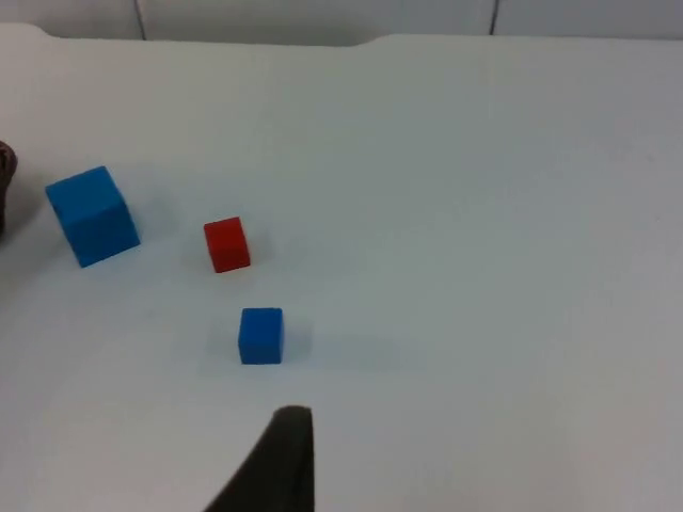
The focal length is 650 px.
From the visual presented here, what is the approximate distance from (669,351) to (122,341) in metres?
0.385

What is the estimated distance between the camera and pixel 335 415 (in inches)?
16.87

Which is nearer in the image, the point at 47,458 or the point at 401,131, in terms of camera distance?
the point at 47,458

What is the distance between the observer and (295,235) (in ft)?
1.759

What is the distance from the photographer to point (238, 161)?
1.964 feet

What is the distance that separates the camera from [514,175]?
0.576 metres

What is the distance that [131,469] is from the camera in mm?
408

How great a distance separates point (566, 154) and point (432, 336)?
24.3cm

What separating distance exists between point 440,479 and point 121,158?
1.337 ft

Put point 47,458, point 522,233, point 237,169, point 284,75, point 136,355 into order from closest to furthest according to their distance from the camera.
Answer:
point 47,458
point 136,355
point 522,233
point 237,169
point 284,75

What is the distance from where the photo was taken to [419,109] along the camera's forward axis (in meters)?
0.643

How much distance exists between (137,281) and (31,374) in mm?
101

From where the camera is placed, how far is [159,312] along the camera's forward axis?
488 mm

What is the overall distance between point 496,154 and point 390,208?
0.399 ft

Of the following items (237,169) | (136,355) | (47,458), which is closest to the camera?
(47,458)

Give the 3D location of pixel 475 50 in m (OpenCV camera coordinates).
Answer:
(0.146, -0.243, 0.709)

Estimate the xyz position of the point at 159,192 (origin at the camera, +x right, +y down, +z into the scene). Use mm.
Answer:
(-159, -72, 574)

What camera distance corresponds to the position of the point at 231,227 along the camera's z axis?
50.3 cm

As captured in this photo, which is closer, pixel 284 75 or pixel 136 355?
pixel 136 355

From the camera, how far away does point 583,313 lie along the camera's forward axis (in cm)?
47.7

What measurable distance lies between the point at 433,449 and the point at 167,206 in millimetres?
308

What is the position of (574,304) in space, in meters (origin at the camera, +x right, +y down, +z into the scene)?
(0.173, 0.022, 0.483)

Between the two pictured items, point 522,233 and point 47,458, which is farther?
point 522,233
